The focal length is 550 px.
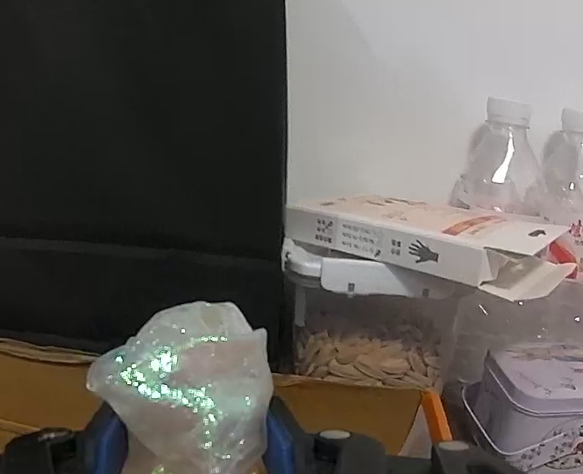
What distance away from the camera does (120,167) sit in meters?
0.294

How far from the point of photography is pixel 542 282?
26.3 cm

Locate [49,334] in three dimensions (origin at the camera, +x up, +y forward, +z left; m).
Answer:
(-0.061, 0.319, 0.153)

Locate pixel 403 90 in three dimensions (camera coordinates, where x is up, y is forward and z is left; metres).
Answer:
(0.108, 0.390, -0.085)

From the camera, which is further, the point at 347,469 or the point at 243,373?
the point at 243,373

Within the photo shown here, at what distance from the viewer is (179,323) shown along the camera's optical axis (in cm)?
13.6

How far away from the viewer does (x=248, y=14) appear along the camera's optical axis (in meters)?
0.265

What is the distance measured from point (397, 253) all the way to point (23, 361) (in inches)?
8.98

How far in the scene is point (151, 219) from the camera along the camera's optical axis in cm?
30.0

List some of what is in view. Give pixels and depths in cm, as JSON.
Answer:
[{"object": "crumpled iridescent plastic bag", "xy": [188, 412], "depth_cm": 11.8}, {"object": "tin", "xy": [553, 404], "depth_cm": 29.2}, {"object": "white carton", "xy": [421, 235], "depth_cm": 28.2}, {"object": "seed jar", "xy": [369, 347], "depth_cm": 33.1}]

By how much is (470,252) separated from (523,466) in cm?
14.6

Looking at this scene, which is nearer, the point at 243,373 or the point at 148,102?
the point at 243,373

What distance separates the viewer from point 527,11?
36.8 cm

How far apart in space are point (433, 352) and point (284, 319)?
98mm

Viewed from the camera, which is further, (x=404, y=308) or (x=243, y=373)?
(x=404, y=308)

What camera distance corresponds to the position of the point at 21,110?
291 millimetres

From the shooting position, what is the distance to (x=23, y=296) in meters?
0.315

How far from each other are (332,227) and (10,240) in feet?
0.648
